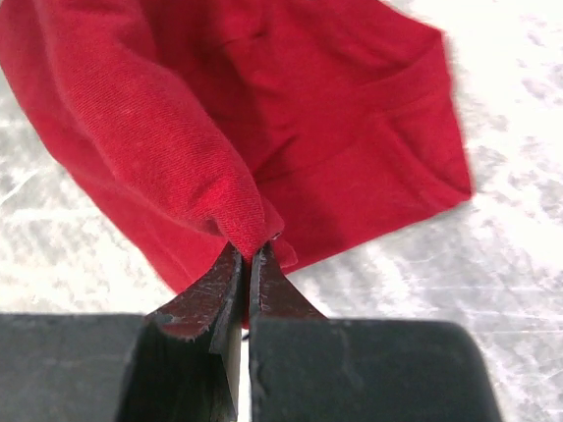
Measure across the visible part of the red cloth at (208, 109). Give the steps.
Actual span ≈ 25.0 cm
Opposite edges: (41, 140), (446, 67)
Span in pixels = √((446 − 41)² + (140 − 67)²) = 412 px
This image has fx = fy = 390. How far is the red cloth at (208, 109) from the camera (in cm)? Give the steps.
Depth = focal length × actual span / span in pixels = 390 × 25.0 / 412 = 23.7 cm
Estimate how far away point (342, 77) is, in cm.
23.4
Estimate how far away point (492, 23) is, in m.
0.21
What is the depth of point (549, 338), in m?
0.23
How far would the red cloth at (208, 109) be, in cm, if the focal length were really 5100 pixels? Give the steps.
Depth = focal length × actual span / span in pixels = 5100 × 25.0 / 412 = 309.5 cm
